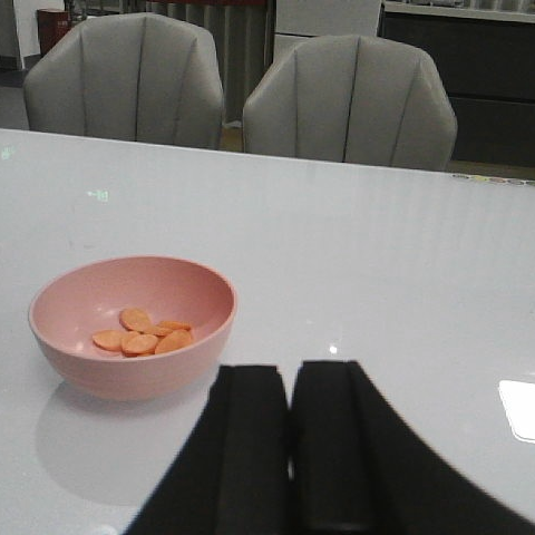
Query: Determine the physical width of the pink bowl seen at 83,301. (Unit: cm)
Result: Somewhere near 11.7 cm.
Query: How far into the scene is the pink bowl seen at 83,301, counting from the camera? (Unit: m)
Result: About 0.396 m from the camera.
